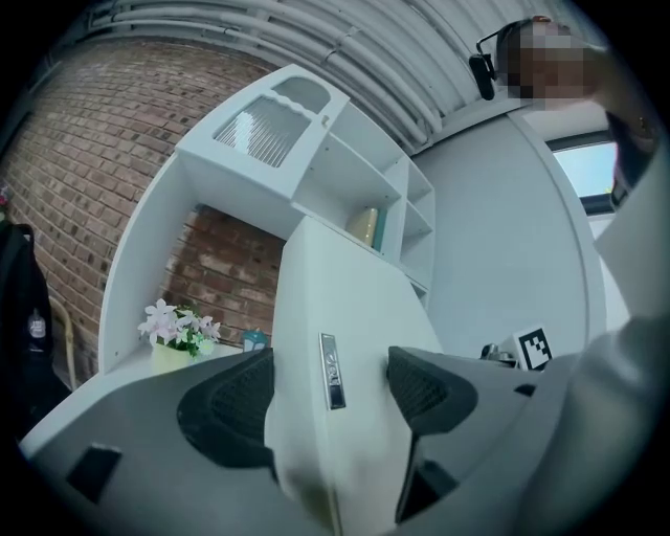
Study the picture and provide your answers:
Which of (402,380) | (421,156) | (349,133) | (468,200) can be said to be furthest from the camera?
(421,156)

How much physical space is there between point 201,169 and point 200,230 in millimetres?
311

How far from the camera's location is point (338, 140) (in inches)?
18.91

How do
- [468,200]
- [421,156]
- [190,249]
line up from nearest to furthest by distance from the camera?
1. [190,249]
2. [468,200]
3. [421,156]

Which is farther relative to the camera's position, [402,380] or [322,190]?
[322,190]

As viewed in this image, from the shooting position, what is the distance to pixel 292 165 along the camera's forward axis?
356 millimetres

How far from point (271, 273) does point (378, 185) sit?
59.8 cm

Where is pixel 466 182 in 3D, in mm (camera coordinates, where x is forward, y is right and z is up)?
(876, 951, 628)

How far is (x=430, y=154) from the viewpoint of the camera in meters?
1.244

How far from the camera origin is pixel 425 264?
762 mm

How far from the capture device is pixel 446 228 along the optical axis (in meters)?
0.920

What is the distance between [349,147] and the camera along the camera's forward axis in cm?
50.5

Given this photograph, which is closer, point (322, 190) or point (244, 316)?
point (244, 316)

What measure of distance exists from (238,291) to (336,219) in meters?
0.544

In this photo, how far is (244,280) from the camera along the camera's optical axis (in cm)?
58.0

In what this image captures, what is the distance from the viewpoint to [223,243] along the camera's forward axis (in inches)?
21.39

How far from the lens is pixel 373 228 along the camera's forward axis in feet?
2.092

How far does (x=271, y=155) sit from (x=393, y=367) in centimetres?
47.4

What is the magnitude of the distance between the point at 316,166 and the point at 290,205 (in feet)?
1.230

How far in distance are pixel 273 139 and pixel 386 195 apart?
0.518m

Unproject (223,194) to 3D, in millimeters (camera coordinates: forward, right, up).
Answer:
(377, -325, 216)

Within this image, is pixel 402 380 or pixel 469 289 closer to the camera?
pixel 402 380

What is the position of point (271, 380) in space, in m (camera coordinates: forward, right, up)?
(0.079, -0.038, -0.067)
